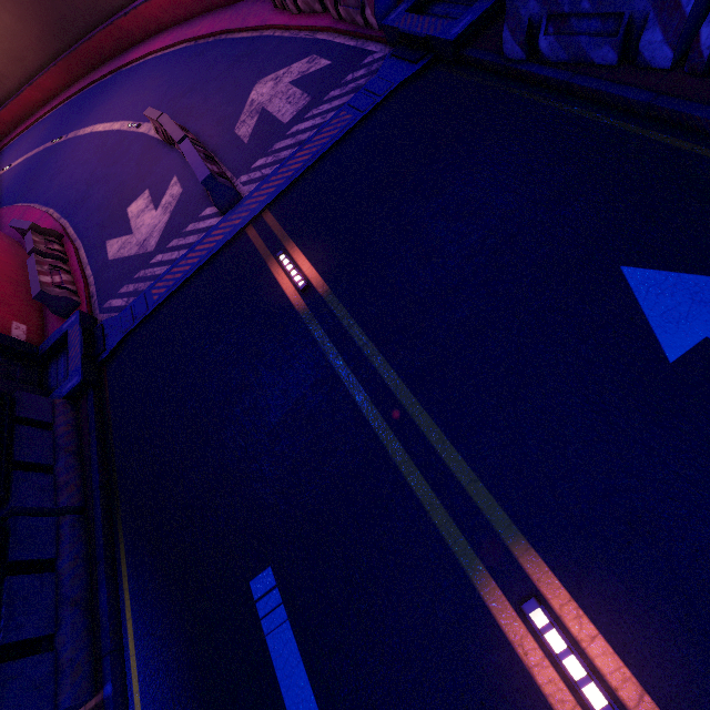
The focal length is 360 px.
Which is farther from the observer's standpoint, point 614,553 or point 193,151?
point 193,151

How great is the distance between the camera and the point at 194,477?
18.1ft

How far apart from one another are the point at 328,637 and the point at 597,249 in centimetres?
530

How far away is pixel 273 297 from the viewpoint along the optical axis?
639cm

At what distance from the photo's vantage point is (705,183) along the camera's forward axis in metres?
3.94

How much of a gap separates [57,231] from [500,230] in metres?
14.6

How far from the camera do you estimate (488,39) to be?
6.32 metres

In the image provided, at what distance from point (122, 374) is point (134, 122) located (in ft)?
42.6

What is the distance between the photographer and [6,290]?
32.9 ft

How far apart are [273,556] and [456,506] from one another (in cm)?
238

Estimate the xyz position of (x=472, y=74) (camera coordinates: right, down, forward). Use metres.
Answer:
(2.12, -5.08, 6.43)

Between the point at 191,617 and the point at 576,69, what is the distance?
9249mm

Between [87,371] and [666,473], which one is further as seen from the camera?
[87,371]

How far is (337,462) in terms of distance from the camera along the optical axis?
455 centimetres

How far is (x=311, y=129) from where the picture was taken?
322 inches

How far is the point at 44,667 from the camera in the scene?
4379 millimetres

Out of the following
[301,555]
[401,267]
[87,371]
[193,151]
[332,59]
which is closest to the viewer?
[301,555]

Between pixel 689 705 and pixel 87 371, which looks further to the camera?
pixel 87 371

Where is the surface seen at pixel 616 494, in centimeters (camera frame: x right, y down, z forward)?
(237, 126, 322)

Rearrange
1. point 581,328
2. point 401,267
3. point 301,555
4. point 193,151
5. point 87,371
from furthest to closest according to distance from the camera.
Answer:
point 193,151
point 87,371
point 401,267
point 301,555
point 581,328

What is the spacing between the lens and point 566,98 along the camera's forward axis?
17.3 ft

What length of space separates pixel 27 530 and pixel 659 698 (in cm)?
750

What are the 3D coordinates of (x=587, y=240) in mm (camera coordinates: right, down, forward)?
(2795, -1381, 4270)
